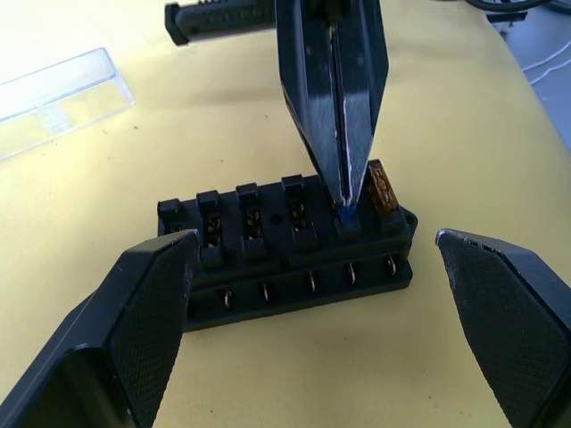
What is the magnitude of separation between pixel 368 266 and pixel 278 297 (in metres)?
0.035

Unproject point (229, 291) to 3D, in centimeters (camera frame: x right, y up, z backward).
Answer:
(-1.9, -2.8, -12.4)

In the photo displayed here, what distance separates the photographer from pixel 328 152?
104mm

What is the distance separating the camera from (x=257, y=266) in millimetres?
117

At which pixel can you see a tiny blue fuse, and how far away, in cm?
(344,212), 11.3 cm

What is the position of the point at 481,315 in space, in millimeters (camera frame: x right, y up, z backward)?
(45, -23, -80)

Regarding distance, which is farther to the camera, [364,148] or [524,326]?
[364,148]

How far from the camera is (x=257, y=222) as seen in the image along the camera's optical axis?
126 millimetres

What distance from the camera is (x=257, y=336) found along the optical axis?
134 millimetres

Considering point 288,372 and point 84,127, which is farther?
point 84,127

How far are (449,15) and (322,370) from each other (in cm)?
24.8

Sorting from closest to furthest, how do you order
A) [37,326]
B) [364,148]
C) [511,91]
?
[364,148] → [37,326] → [511,91]

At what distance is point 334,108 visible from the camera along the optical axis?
0.341 ft

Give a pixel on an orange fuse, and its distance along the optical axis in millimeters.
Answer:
(381, 187), 117 millimeters

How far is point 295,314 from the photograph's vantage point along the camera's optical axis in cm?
13.7

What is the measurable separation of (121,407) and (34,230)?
0.493 ft

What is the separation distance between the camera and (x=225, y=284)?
0.121 m

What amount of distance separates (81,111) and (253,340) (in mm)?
185

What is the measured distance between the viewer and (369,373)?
12.0 centimetres
